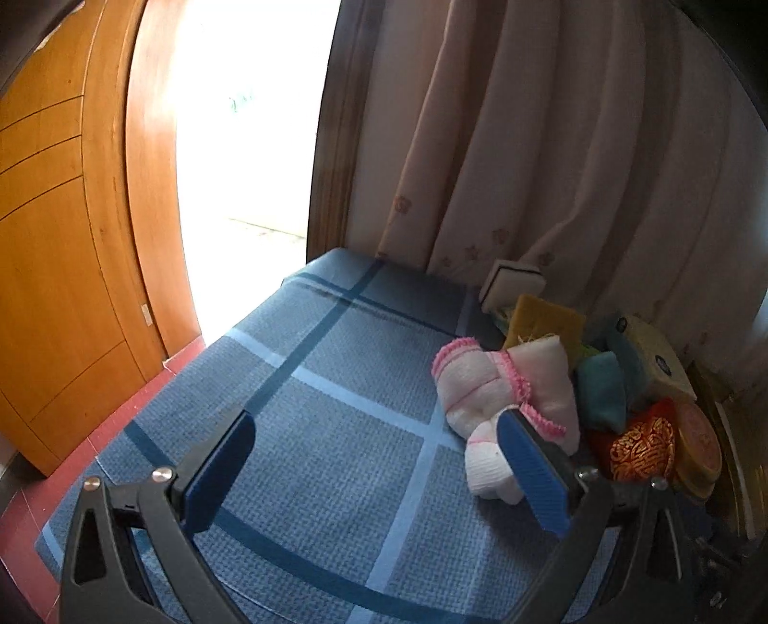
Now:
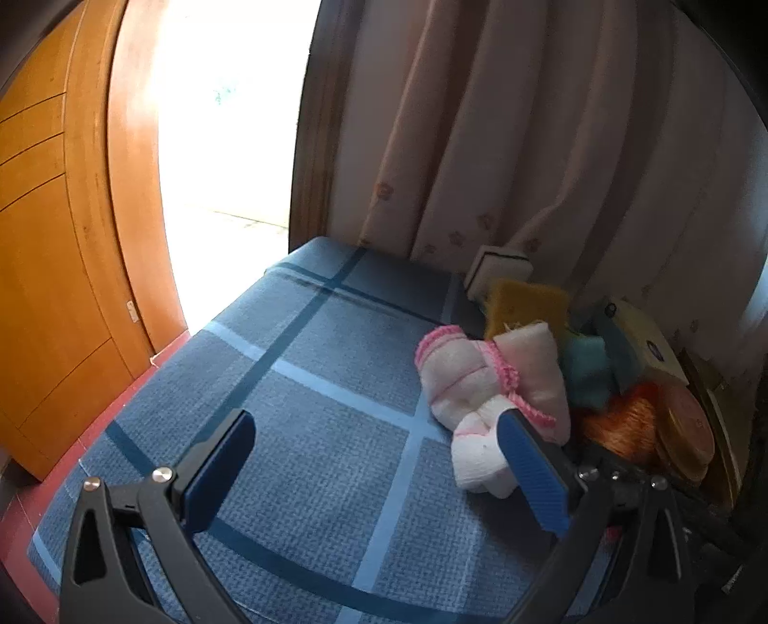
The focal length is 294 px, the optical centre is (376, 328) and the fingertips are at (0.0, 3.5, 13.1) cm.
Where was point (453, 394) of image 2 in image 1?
[468, 403]
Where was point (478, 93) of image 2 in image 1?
[494, 109]
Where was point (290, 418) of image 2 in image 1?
[309, 424]
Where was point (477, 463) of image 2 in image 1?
[489, 470]
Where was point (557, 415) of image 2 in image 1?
[567, 425]
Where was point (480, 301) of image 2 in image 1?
[494, 314]
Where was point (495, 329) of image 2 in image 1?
[511, 342]
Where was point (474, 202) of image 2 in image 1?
[490, 216]
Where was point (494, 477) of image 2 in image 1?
[505, 484]
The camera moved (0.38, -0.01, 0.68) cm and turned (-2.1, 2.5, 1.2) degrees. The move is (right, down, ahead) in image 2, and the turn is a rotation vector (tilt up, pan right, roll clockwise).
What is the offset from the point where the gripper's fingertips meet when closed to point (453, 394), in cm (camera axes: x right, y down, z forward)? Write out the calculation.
Same point in image 1: (468, 403)
Lens distortion: small
Without the rotation = (468, 403) rotated by (2.1, -2.5, -1.2) degrees = (455, 389)
Parallax in y = 389 − 394 = -5 px, too small to triangulate
Depth ≈ 15.4 cm
Right of the camera ≈ 4.2 cm
Down from the camera ≈ 3.6 cm
From the fingertips = (right, down, depth) − fingertips = (4.2, 3.6, 15.4) − (0.0, 3.5, 13.1) = (4.2, 0.1, 2.3) cm
Is that point where the fingertips would close? no
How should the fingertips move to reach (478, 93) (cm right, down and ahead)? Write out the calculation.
Same point in image 1: (494, 109)
Lens distortion: too large to triangulate
Depth ≈ 17.6 cm
Right of the camera ≈ 8.5 cm
Down from the camera ≈ -19.6 cm
From the fingertips = (right, down, depth) − fingertips = (8.5, -19.6, 17.6) − (0.0, 3.5, 13.1) = (8.5, -23.1, 4.5) cm
Is that point where the fingertips would close? no
